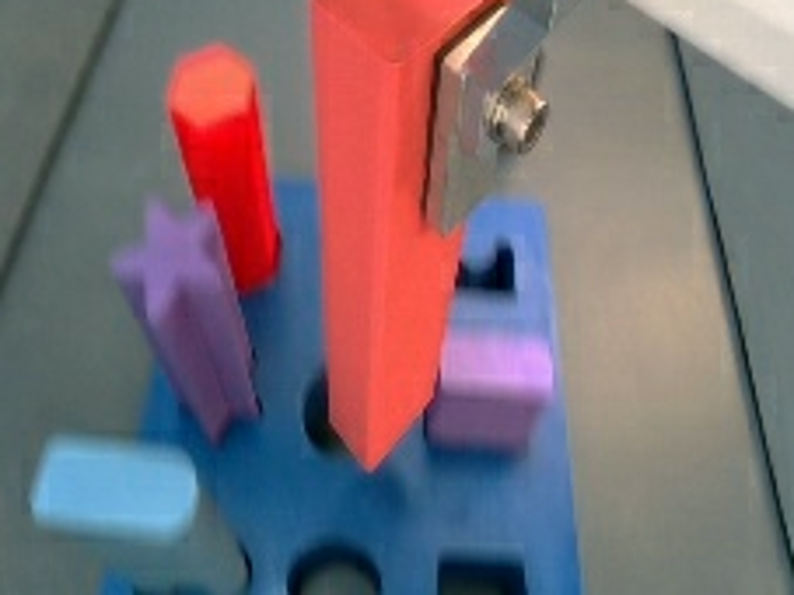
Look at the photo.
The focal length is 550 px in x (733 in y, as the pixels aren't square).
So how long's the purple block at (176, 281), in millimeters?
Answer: 103 millimetres
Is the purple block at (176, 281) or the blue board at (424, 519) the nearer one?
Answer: the purple block
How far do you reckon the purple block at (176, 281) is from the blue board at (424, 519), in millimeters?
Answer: 150 millimetres
